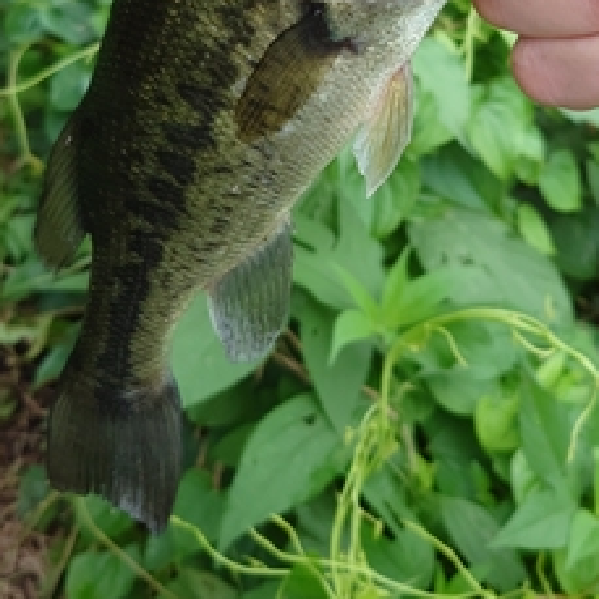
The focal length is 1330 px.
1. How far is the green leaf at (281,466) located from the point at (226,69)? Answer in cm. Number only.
17.0
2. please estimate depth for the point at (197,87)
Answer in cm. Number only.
37.9
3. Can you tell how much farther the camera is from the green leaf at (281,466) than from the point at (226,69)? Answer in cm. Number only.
10.0
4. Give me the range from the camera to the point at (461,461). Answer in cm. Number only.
51.3
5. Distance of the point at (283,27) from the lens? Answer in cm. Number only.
37.0
